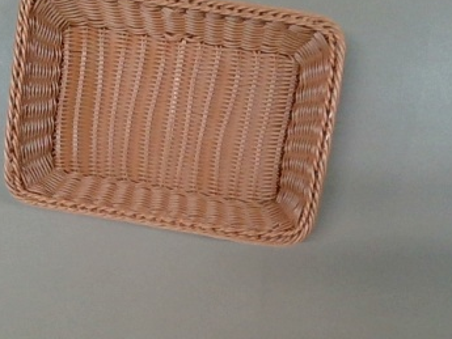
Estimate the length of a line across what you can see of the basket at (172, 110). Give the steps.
Actual span ≈ 34.5 cm
Edge pixels: (11, 86), (331, 135)
Span in the image = √((331 - 11)² + (135 - 86)²) = 324 px
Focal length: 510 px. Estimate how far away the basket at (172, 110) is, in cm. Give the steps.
Distance from the camera = focal length × actual span / span in the image = 510 × 34.5 / 324 = 54.3 cm
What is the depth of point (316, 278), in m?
0.620
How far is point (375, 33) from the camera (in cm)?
57.5
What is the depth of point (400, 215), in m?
0.603
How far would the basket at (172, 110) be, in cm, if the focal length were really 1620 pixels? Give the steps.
Distance from the camera = focal length × actual span / span in the image = 1620 × 34.5 / 324 = 172.5 cm
